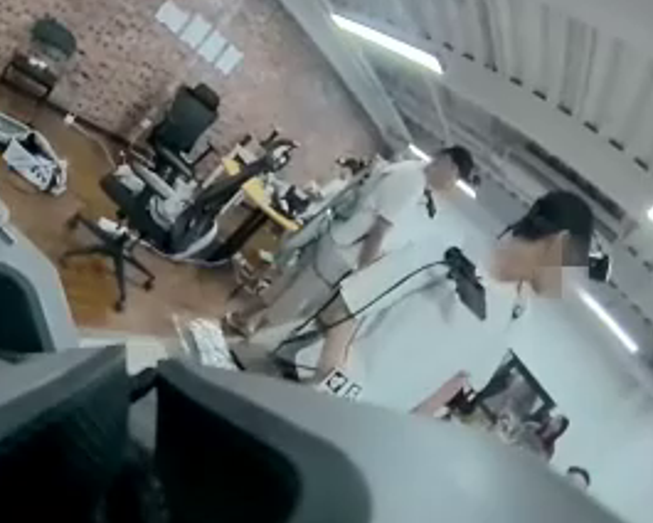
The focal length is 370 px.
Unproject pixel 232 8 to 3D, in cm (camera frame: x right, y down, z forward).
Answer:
(-70.2, -238.5, 301.8)

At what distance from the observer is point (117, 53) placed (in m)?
2.538

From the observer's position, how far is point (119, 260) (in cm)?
183.6

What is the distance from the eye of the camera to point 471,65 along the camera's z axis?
3.176m

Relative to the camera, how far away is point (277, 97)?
421.8 cm

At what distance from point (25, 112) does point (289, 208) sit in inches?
93.70

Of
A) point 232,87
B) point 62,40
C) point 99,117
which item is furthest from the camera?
point 232,87

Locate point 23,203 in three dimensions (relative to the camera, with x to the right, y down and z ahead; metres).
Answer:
(-1.607, -0.246, 1.560)

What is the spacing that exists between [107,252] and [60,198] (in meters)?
0.558

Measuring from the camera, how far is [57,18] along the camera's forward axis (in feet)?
6.402

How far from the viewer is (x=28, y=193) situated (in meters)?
1.637

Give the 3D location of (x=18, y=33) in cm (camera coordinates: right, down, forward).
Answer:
(-221.7, -172.2, 179.3)

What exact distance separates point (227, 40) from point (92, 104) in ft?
5.042

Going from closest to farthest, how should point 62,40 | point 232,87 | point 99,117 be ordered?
point 62,40 < point 99,117 < point 232,87

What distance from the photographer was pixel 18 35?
1.807 metres

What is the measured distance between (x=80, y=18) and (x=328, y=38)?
8.937 feet

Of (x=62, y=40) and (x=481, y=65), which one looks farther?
(x=481, y=65)

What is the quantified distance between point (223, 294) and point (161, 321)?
0.896 meters

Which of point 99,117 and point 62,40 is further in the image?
point 99,117

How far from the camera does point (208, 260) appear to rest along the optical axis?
122.32 inches

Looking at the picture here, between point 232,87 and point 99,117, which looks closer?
point 99,117

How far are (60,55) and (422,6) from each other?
3081mm

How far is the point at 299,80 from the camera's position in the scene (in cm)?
427.1
